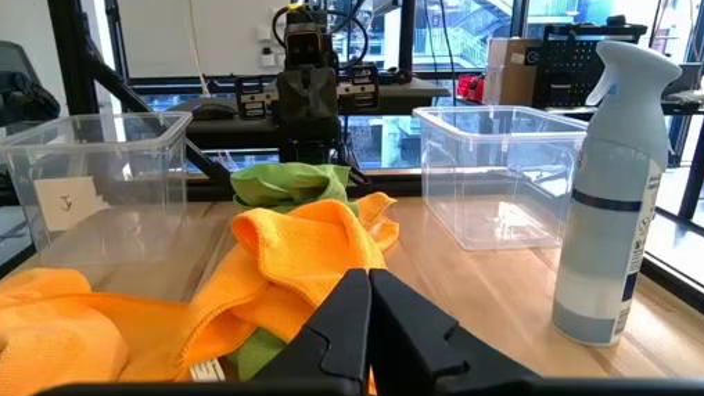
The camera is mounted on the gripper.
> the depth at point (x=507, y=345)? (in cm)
39.0 centimeters
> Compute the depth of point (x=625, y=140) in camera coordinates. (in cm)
33.8 centimeters
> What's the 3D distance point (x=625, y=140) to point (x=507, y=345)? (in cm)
18.9 centimeters
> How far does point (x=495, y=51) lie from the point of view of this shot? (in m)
2.643 meters
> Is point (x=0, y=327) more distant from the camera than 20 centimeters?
Yes
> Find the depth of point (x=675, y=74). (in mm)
329 millimeters
